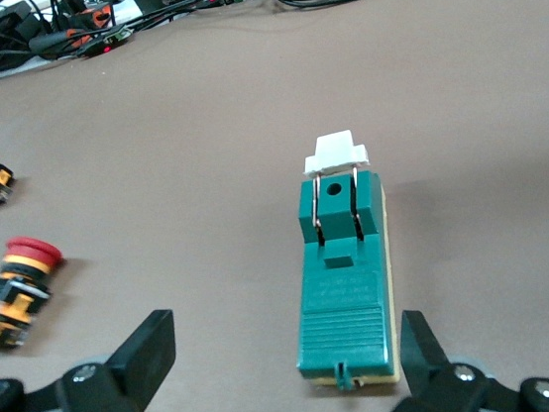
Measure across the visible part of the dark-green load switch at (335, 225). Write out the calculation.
Real size: about 14.2 cm
Edge pixels: (328, 134), (350, 388)
Size in pixels = sqrt((350 - 328)^2 + (388 - 134)^2) = 255 px
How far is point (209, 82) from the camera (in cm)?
44.0
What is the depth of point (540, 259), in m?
0.202
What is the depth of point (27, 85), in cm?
62.8
